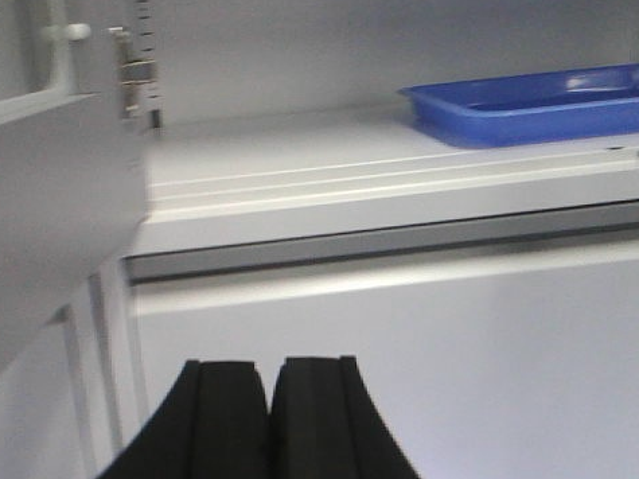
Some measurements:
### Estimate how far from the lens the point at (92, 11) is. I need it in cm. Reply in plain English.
Relative to the camera, the point at (92, 11) sits at a depth of 38.0 cm.

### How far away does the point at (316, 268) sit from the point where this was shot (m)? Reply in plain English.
The point at (316, 268) sits 0.515 m from the camera.

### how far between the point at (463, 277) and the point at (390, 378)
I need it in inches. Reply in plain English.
From the point at (463, 277) to the point at (390, 378) it is 3.9 in.

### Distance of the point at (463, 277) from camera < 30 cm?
No

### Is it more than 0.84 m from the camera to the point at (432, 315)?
No

